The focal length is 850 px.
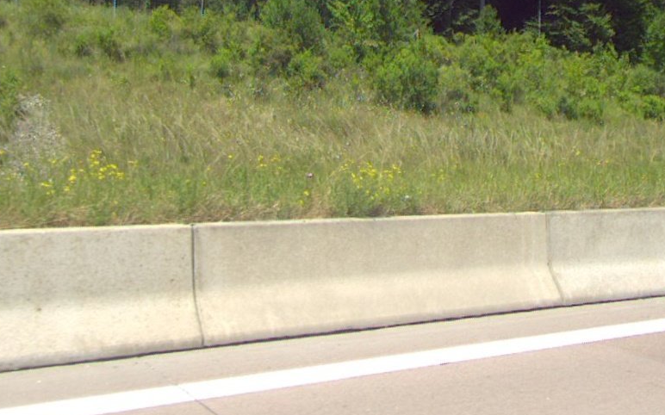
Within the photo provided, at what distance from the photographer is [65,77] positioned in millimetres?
34633

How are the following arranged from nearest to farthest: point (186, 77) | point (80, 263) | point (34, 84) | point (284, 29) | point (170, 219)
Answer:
point (80, 263), point (170, 219), point (34, 84), point (186, 77), point (284, 29)

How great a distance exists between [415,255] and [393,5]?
41841mm

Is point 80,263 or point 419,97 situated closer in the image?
point 80,263

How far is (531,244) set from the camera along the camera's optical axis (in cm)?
787

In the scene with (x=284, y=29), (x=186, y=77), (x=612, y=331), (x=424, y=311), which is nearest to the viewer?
(x=612, y=331)

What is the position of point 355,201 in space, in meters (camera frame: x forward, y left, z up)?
(7.04, -0.18, 0.06)

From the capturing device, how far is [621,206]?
8.53 meters

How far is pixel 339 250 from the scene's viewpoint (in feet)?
22.1

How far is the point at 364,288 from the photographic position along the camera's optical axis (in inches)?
267

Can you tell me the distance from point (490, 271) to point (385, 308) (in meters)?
1.27

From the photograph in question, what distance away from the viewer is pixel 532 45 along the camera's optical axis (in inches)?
2094

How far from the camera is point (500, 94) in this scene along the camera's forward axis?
46044 millimetres

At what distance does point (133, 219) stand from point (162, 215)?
297 millimetres

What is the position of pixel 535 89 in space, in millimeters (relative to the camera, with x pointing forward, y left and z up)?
(48628, -11654, 6508)

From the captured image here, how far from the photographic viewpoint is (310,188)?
7.06m

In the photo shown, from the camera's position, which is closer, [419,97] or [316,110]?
[316,110]

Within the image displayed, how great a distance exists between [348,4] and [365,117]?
9863 millimetres

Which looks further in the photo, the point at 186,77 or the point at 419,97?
the point at 419,97

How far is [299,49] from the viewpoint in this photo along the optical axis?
134 feet

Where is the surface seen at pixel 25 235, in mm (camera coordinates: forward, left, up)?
(5493, 1994, -172)

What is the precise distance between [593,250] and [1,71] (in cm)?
2767

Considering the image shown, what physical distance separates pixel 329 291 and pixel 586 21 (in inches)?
2691
